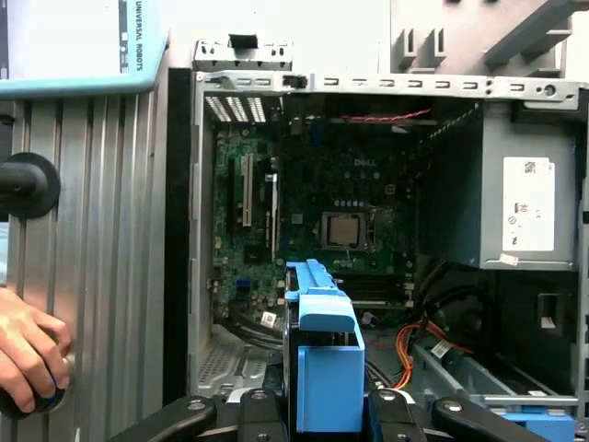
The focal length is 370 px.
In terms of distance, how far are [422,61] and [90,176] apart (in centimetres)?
44.0

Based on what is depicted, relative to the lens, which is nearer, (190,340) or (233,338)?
(190,340)

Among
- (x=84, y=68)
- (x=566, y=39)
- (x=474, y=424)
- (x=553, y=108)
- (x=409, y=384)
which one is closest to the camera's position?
(x=474, y=424)

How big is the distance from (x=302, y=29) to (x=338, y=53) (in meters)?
0.055

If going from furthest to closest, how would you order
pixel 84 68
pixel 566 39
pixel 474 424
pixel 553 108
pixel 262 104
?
pixel 566 39
pixel 84 68
pixel 262 104
pixel 553 108
pixel 474 424

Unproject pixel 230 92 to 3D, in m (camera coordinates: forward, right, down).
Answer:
(0.298, -0.053, -0.109)

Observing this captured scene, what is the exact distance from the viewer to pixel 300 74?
0.285 m

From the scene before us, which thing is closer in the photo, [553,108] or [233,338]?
[553,108]

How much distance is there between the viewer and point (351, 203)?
43.3 centimetres

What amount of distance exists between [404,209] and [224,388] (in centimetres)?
28.2

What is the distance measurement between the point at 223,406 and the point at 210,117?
350 mm

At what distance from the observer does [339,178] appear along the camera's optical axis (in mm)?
438

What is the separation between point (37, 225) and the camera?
457 millimetres

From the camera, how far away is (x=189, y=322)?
11.43 inches

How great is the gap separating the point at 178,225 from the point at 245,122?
191 millimetres

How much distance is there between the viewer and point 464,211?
333mm

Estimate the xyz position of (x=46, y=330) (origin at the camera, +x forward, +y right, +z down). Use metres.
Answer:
(0.442, -0.305, 0.128)

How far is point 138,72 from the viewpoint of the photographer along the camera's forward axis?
41.5 centimetres

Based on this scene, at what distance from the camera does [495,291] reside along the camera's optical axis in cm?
44.9

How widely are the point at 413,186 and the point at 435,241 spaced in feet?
0.255

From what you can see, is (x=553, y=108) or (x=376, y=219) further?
(x=376, y=219)

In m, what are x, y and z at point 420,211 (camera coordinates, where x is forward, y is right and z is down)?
(0.447, 0.154, -0.018)

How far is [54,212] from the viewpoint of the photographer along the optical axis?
45.9cm
